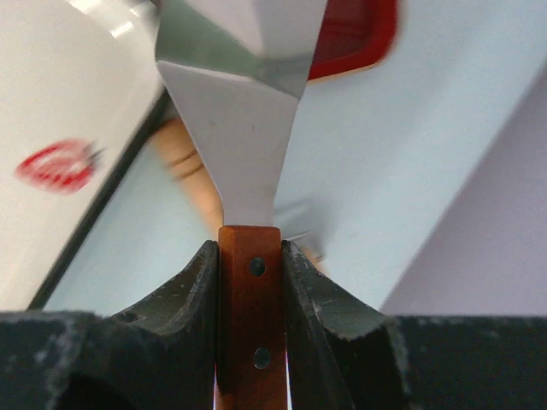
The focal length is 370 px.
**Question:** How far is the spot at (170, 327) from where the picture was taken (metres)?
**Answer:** 0.069 metres

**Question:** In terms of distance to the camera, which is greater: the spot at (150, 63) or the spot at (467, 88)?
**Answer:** the spot at (467, 88)

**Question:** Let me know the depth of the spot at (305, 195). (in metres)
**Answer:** 0.314 metres

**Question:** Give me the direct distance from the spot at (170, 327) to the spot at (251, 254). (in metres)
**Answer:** 0.052 metres

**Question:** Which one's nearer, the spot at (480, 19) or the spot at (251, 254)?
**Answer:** the spot at (251, 254)

